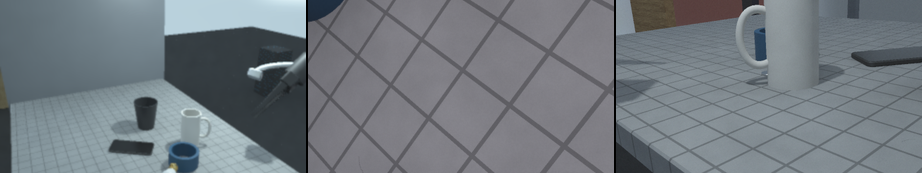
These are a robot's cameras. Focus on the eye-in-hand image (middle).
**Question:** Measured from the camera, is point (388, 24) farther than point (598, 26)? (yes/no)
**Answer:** Yes

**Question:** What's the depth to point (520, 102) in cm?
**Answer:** Its depth is about 23.6 centimeters.

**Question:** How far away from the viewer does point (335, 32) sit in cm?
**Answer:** Somewhere near 29.6 centimeters.

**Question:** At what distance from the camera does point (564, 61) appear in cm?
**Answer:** That's 23.0 centimeters.

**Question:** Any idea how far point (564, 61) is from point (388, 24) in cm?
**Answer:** Just about 11.9 centimeters.

